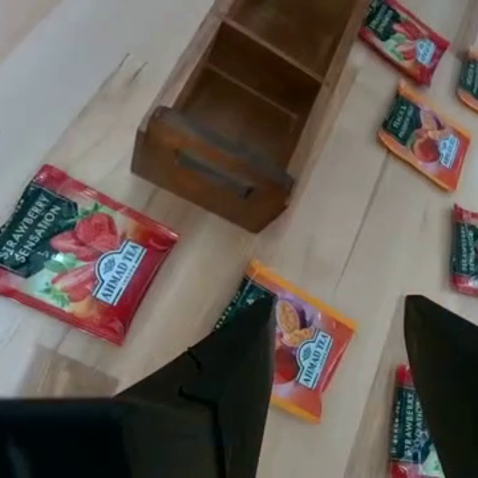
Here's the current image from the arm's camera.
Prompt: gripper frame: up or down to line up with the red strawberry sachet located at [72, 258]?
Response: down

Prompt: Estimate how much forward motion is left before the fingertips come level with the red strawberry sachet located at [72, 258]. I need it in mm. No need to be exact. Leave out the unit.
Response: 94

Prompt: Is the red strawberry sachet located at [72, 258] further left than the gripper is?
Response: Yes.

